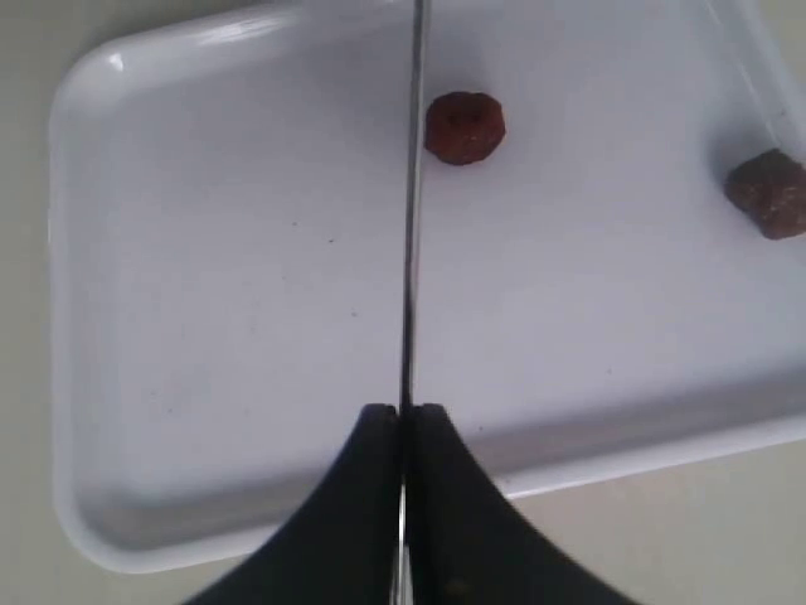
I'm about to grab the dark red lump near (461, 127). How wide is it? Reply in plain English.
About 1.0 in across.
